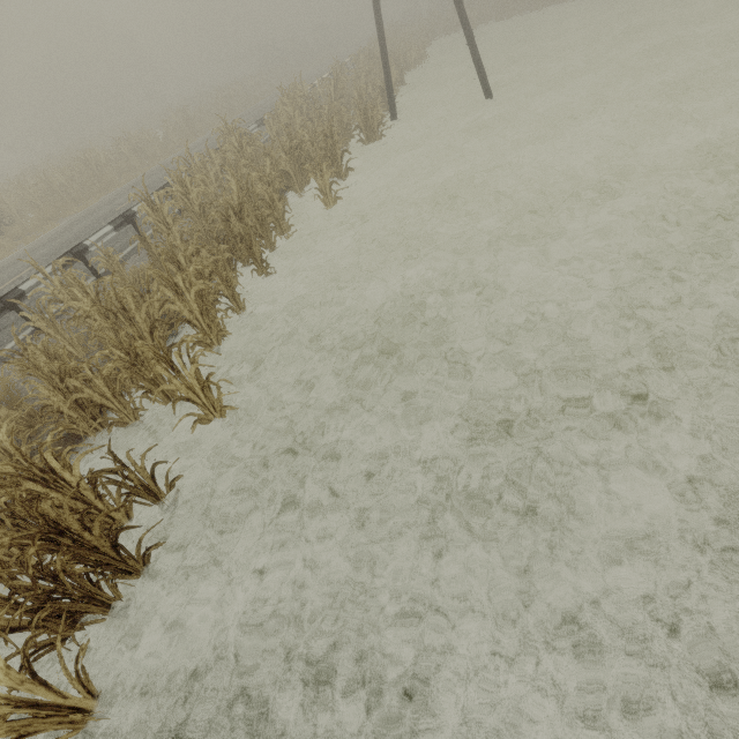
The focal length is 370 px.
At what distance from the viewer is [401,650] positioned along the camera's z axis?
3.14 meters

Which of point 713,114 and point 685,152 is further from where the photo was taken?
point 713,114

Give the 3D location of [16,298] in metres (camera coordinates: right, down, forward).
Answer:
(-7.67, -1.54, 8.03)

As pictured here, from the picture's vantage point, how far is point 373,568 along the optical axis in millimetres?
3654

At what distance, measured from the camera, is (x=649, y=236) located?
250 inches

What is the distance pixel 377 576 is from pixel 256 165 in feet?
41.9

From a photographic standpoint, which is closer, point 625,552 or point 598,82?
point 625,552

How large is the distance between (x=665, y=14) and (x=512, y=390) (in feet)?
86.7

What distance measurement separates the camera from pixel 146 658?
3557 mm

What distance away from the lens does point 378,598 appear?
3459mm

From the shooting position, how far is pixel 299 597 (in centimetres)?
362

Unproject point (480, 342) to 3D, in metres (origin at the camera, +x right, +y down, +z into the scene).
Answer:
(1.67, -0.41, 5.52)

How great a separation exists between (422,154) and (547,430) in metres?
11.4

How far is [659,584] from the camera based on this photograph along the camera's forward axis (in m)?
3.05

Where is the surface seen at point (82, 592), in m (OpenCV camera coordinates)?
(-2.65, 2.06, 3.41)

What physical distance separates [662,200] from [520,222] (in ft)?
8.27

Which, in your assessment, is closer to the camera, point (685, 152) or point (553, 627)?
point (553, 627)

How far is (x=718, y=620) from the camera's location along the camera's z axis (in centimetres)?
282

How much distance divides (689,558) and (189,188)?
10544 millimetres

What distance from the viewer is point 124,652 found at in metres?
3.64

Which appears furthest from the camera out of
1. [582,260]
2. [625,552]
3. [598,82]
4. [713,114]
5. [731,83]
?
[598,82]

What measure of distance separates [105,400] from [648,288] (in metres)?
8.10

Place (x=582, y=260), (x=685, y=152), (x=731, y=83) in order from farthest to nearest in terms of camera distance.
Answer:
(x=731, y=83), (x=685, y=152), (x=582, y=260)
